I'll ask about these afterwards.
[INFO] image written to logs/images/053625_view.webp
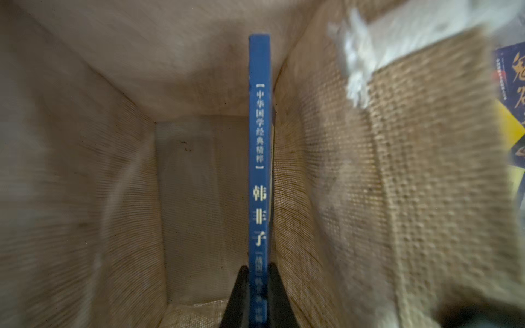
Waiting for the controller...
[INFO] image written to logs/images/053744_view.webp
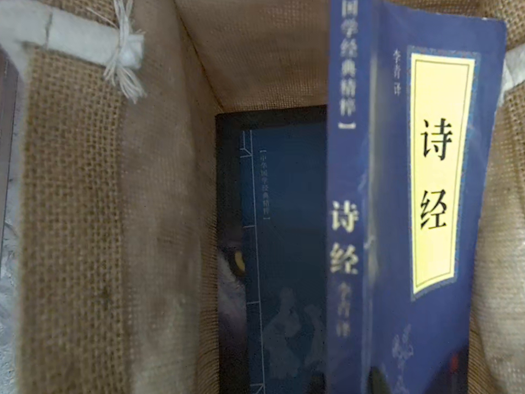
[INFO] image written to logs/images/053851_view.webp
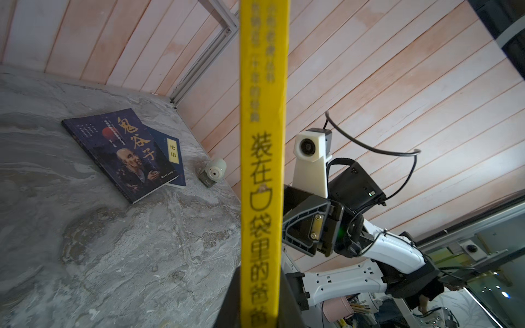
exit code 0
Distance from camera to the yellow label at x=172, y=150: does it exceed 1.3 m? No
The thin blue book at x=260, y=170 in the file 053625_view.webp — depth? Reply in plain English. The thin blue book at x=260, y=170 in the file 053625_view.webp sits about 0.066 m away.
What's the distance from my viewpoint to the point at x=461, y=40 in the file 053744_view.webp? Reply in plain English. Depth: 0.109 m.
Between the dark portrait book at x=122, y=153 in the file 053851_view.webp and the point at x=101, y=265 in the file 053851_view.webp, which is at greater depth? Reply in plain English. The dark portrait book at x=122, y=153 in the file 053851_view.webp is further away.
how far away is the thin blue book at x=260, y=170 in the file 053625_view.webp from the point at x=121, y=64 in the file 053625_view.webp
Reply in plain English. The distance is about 0.134 m.
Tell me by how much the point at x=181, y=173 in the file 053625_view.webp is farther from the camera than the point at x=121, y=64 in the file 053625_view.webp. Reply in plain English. 0.122 m farther.
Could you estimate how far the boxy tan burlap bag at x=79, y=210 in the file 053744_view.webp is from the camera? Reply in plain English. It's roughly 0.142 m from the lens.
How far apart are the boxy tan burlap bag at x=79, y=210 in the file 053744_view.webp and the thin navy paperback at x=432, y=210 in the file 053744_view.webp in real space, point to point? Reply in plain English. ~0.121 m
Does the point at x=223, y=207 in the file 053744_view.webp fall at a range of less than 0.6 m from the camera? Yes
